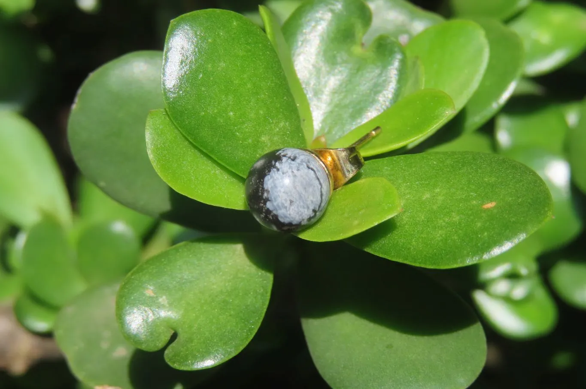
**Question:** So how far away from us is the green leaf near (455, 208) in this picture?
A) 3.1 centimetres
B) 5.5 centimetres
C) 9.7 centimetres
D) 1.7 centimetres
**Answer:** C) 9.7 centimetres

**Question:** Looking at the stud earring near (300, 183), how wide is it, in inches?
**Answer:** 0.3 inches.

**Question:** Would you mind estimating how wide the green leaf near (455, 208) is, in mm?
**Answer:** 12 millimetres.

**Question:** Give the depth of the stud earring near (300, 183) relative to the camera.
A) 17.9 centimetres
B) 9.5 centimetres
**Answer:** B) 9.5 centimetres

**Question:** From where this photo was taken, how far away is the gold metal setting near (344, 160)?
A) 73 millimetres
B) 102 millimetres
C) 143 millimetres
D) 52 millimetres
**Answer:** B) 102 millimetres

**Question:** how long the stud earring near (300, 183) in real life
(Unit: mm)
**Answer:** 16 millimetres.

